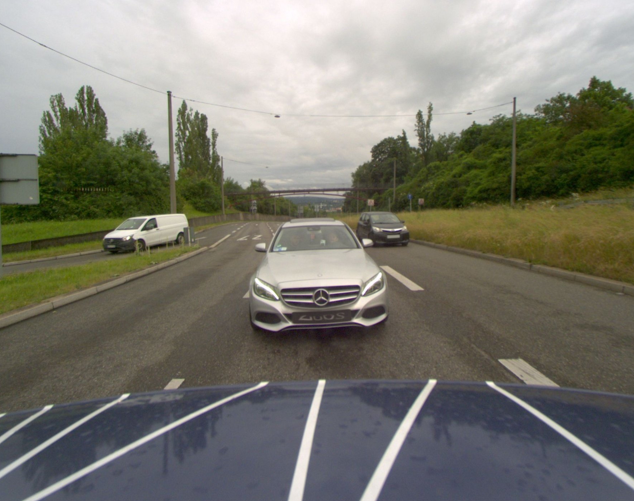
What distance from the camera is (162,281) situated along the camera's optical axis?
352 inches

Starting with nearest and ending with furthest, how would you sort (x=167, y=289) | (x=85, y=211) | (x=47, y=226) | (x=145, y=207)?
(x=167, y=289), (x=47, y=226), (x=85, y=211), (x=145, y=207)

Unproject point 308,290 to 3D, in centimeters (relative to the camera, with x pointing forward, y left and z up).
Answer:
(394, 10, -46)

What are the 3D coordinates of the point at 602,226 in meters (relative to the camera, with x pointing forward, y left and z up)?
(7.85, -6.98, 0.61)

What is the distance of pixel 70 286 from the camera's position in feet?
25.7

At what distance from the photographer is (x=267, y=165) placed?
58.8m

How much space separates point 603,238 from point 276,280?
24.0 ft

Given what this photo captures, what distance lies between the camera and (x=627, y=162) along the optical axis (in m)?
22.4

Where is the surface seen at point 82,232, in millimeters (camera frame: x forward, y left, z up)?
(21161, 14971, 1206)

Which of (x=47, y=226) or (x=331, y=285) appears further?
(x=47, y=226)

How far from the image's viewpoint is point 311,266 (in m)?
4.75

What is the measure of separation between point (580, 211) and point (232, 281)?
10628mm

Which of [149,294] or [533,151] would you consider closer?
[149,294]

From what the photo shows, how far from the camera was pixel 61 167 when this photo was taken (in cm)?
2625

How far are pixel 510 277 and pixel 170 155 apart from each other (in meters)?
27.4

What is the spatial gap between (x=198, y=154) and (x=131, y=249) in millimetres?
60433

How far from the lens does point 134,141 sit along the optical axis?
33091mm

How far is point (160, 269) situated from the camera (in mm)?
10090

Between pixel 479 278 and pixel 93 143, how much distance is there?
35.8 m

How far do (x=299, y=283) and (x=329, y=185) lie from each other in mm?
72668

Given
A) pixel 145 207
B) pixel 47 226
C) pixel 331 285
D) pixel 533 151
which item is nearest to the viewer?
pixel 331 285

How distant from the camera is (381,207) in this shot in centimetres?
7449
